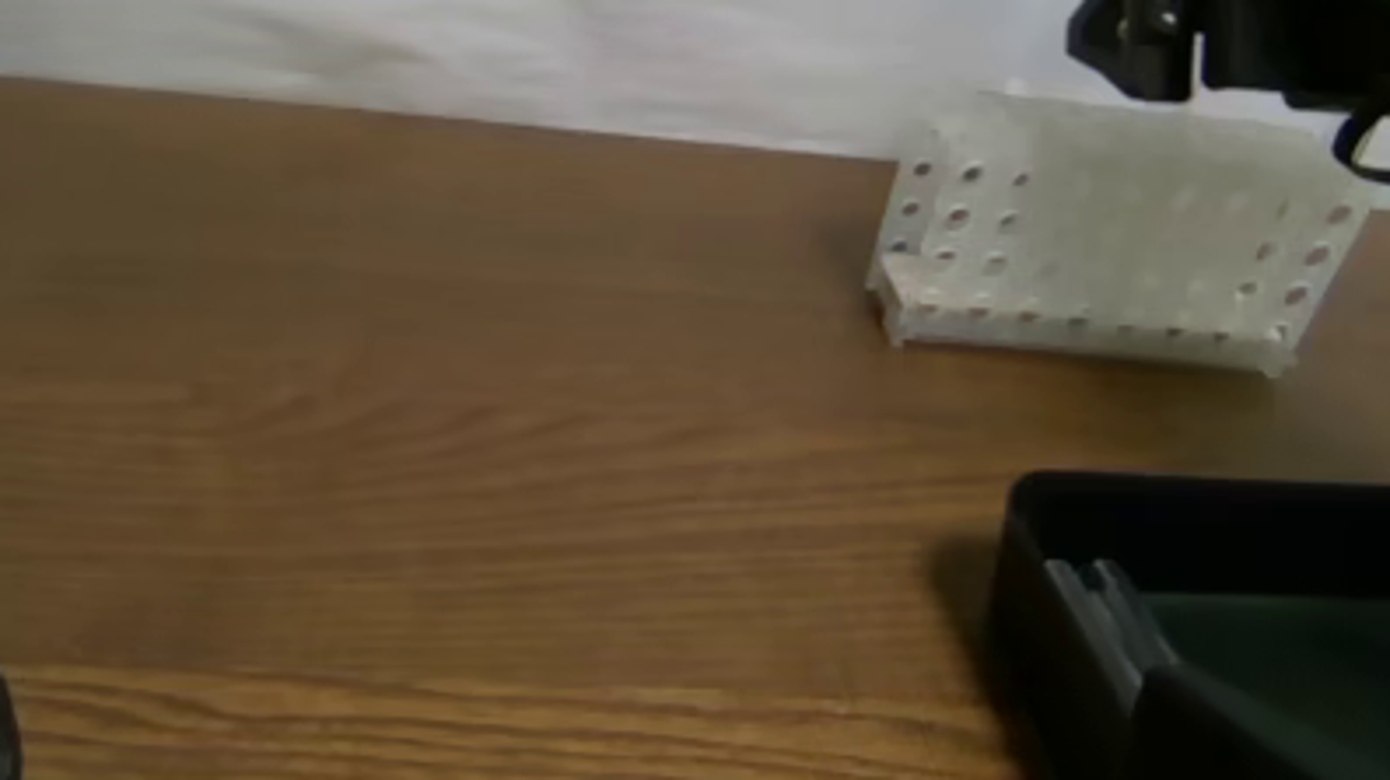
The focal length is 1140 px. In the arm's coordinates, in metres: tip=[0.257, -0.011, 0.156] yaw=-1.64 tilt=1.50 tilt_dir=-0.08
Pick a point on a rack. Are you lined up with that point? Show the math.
Rack: pixel (1115, 246)
Spot straight below the gripper: below the image
Error right in the image ~ 0.232 m
Error up in the image ~ 0.356 m
Image right, in the arm's axes = (cos(yaw), sin(yaw)) = (cos(-1.64), sin(-1.64)) = (-0.069, -0.998)
Image up, in the arm's axes = (-sin(yaw), cos(yaw)) = (0.998, -0.069)
Move = error right * image right + error up * image up = 0.232 * (-0.069, -0.998) + 0.356 * (0.998, -0.069) = (0.339, -0.256) m
New position = tip + move = (0.257, -0.011) + (0.339, -0.256) = (0.596, -0.267) m
Length of the move = sqrt(0.339**2 + (-0.256)**2) = 0.425 m
Lined up (within 0.02 m)? 0.425 >= 0.02, so no
